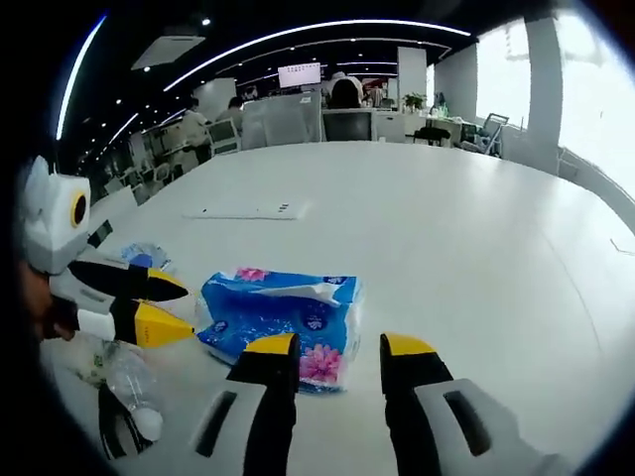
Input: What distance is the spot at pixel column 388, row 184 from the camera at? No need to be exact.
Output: About 43 centimetres from the camera.
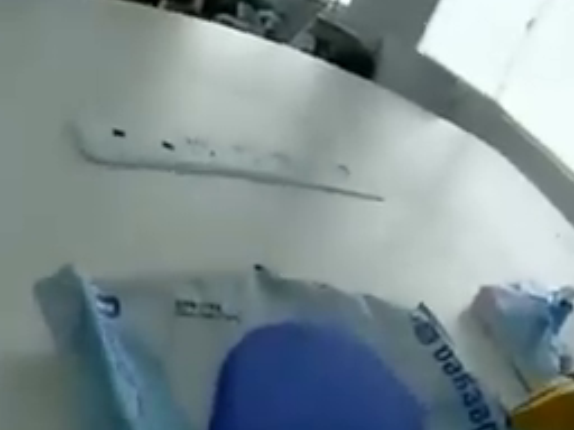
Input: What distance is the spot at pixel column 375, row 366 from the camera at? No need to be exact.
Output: About 18 centimetres from the camera.
